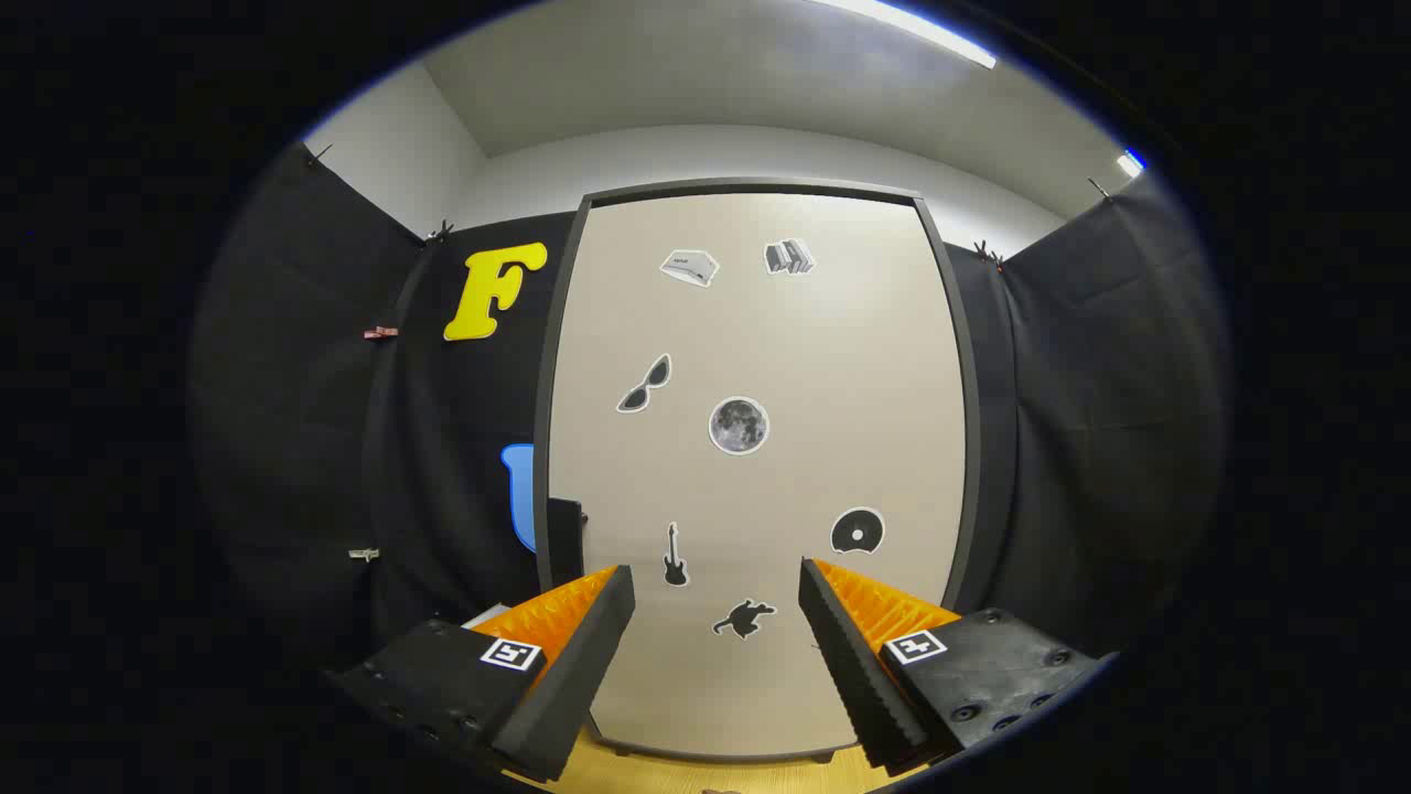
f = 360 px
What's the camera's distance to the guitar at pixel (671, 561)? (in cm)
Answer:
roughly 25.3 cm
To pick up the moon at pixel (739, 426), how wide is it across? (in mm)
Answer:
roughly 44 mm
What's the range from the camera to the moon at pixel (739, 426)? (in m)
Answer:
roughly 0.263 m
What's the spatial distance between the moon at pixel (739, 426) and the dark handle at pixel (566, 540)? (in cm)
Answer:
roughly 17.7 cm
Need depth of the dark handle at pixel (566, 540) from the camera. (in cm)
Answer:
roughly 26.1 cm
